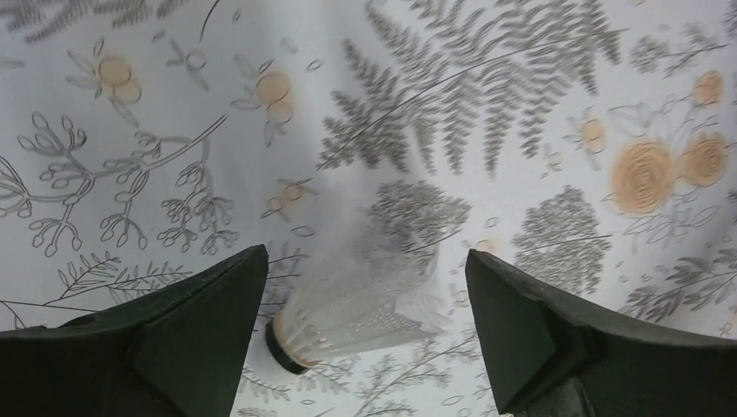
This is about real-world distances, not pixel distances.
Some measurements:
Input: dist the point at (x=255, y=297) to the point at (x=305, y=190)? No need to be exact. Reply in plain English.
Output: Around 53 mm, point to point.
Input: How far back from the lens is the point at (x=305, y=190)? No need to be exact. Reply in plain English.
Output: Estimated at 161 mm.
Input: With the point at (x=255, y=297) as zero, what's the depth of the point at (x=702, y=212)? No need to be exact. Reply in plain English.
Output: Something like 83 mm.
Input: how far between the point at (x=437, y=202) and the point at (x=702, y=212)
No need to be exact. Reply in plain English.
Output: Approximately 162 mm.
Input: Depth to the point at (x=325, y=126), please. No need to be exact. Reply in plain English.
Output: Depth: 159 mm.
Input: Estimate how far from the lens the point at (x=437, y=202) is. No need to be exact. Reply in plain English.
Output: The point at (x=437, y=202) sits about 175 mm away.
